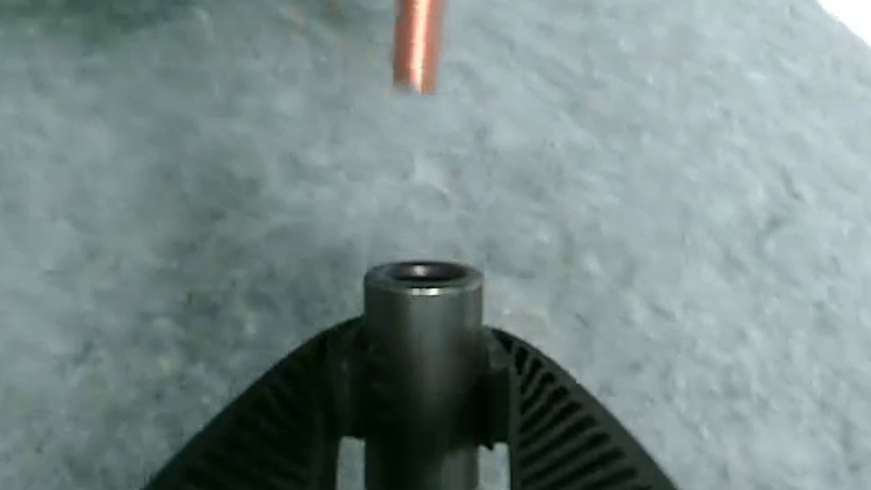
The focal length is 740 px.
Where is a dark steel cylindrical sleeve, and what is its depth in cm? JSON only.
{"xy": [424, 331], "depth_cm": 11.1}
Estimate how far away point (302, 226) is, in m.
0.22
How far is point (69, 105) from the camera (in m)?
0.21
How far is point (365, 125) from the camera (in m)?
0.25
